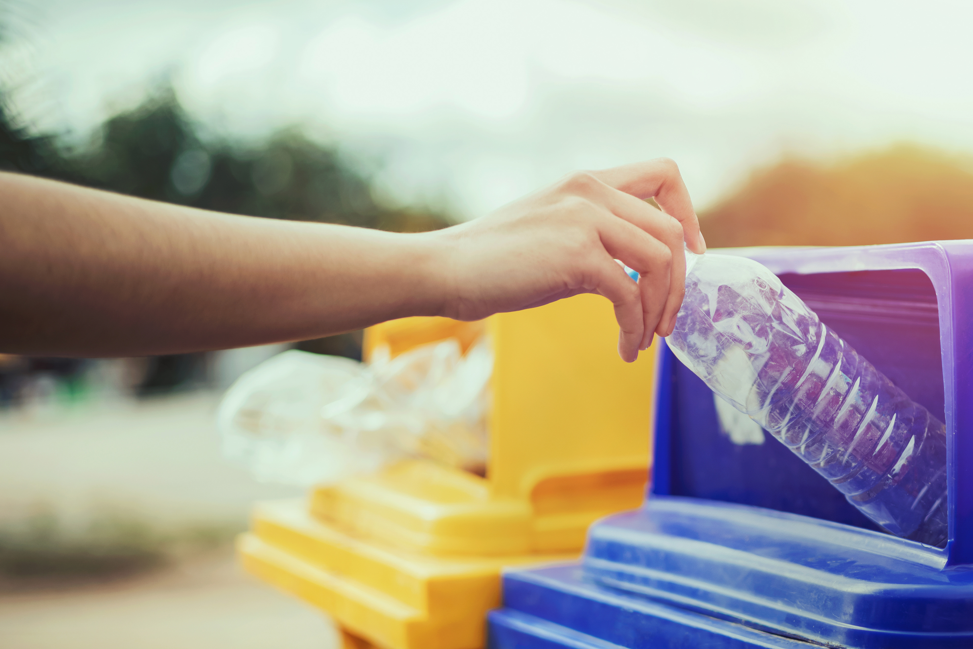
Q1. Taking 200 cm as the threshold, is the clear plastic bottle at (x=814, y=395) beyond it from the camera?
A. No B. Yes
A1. A. No

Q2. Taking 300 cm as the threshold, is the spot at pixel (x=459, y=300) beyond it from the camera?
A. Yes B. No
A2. B. No

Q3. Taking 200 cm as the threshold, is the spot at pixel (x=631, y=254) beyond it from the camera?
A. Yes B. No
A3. B. No

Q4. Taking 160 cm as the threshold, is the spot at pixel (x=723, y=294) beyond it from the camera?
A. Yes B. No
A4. B. No

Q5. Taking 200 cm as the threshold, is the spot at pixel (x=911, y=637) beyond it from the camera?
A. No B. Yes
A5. A. No

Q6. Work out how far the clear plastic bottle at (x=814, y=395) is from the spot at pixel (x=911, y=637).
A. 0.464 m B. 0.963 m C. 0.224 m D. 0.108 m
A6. C. 0.224 m

